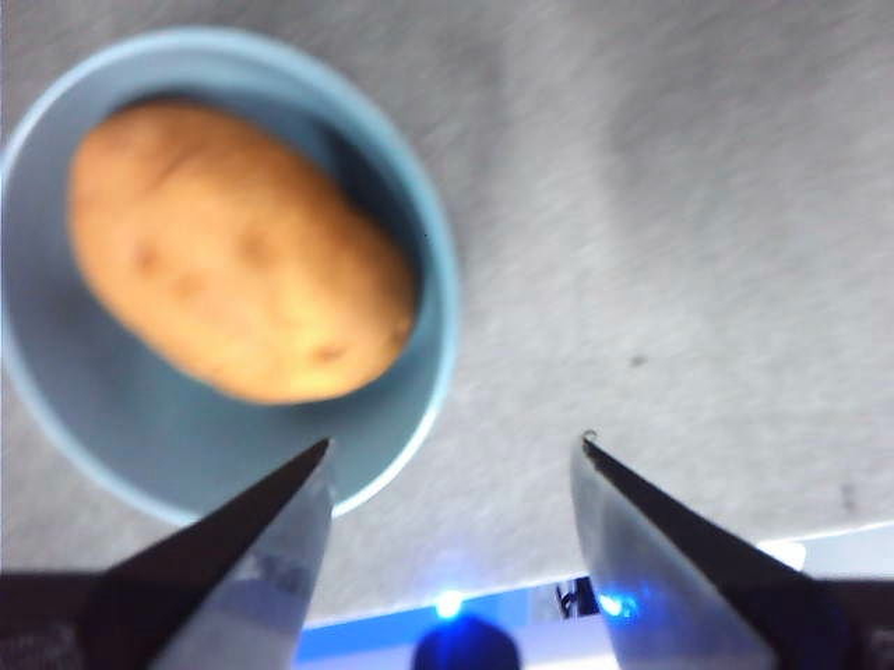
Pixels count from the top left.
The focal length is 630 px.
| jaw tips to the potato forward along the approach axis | 2.8cm |
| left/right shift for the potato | left by 5.0cm |
